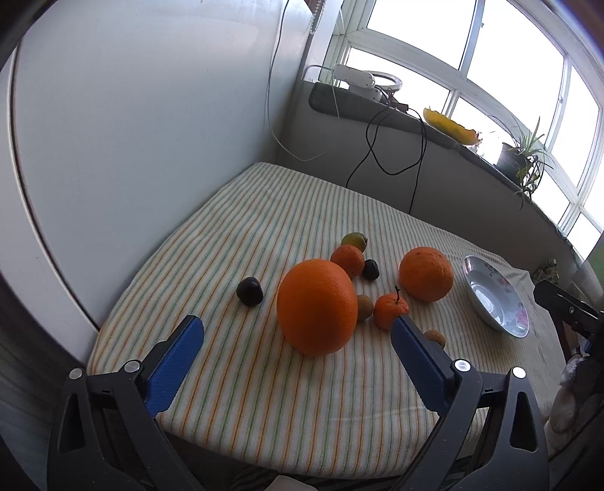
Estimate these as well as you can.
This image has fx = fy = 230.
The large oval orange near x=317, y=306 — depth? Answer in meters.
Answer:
Roughly 0.155 meters from the viewpoint.
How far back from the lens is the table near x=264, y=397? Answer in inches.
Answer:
Around 5.8 inches.
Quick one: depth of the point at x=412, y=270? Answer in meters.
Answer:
0.246 meters or so.
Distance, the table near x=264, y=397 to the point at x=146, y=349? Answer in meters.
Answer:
Around 0.102 meters.
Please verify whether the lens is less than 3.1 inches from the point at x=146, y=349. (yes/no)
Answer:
no
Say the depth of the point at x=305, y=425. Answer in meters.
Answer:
0.135 meters, roughly.
